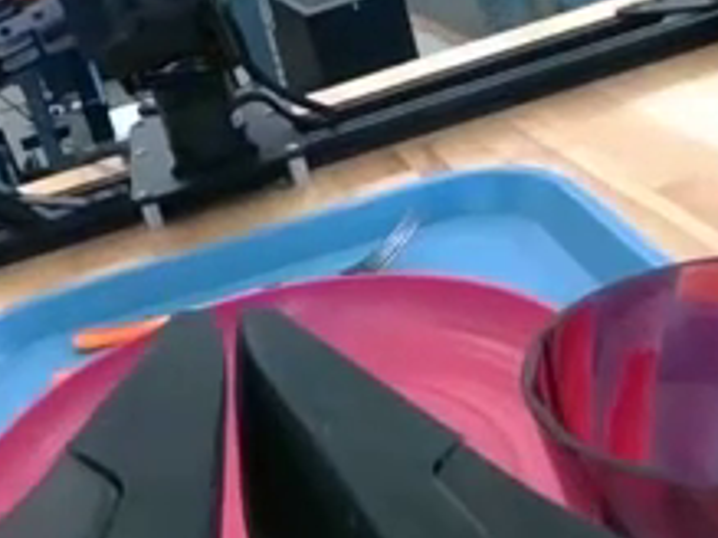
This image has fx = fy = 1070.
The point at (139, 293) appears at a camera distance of 62.1 cm.
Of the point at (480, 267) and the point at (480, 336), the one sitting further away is the point at (480, 267).
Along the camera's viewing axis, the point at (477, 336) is 46.2 cm out.
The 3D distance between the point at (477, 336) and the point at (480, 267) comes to 11.1 cm.
